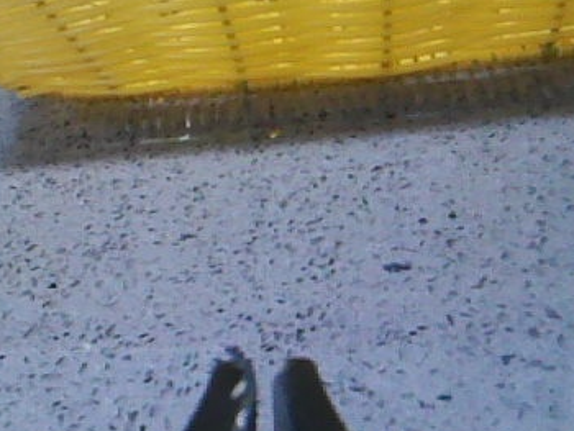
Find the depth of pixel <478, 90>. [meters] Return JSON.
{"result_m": 0.241}
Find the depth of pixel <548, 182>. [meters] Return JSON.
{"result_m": 0.204}
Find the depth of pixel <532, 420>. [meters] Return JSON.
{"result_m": 0.153}
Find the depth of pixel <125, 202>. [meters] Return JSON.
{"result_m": 0.221}
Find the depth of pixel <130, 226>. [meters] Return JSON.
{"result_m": 0.212}
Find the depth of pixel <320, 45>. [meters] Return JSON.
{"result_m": 0.227}
